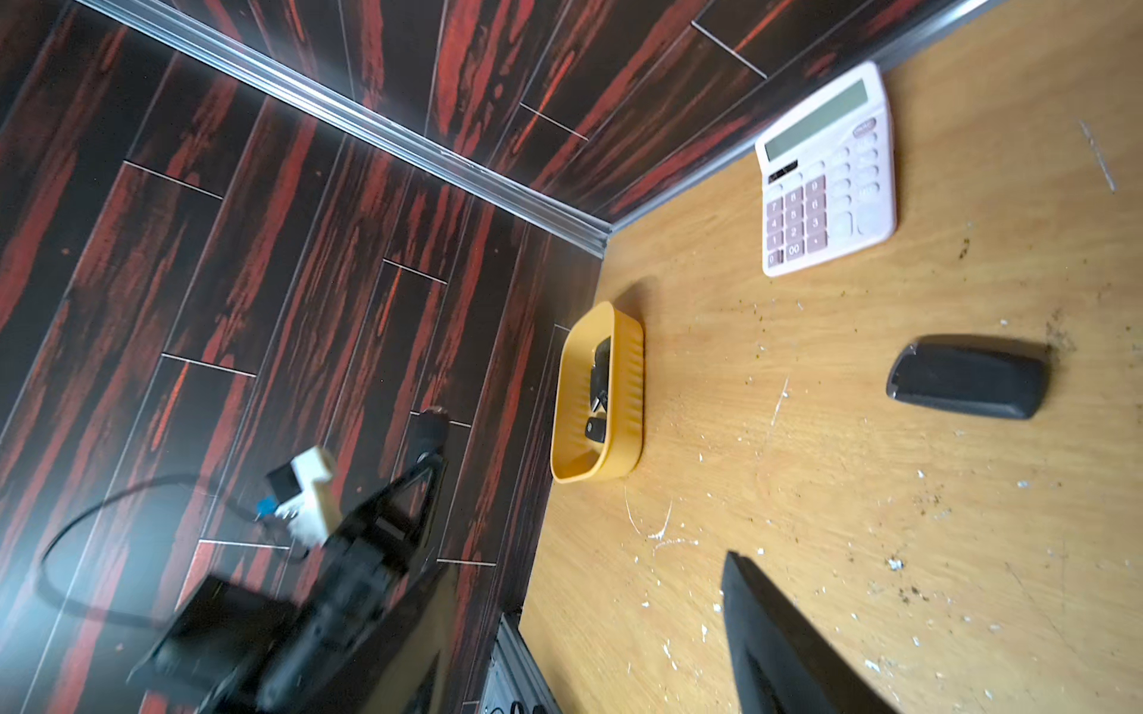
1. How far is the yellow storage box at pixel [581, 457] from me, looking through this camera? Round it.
Around 62 centimetres
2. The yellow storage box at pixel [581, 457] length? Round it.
Around 24 centimetres
